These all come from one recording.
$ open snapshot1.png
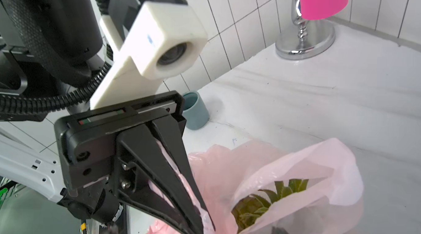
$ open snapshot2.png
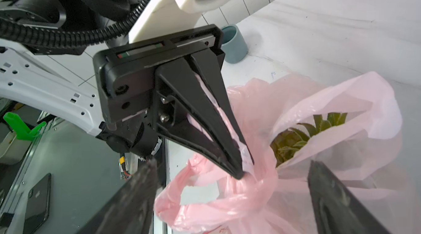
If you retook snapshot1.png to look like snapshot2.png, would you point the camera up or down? Down.
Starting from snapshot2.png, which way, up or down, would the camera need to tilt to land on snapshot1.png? Up.
